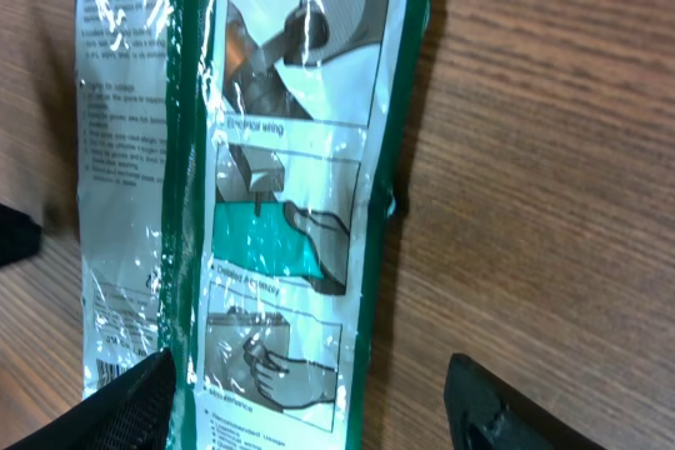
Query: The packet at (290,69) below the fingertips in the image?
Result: no
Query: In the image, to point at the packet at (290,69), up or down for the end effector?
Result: up
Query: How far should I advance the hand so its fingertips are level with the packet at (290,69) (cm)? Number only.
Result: 4.5
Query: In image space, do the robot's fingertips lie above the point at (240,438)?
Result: yes
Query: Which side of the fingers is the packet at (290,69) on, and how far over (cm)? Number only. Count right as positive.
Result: -0.5
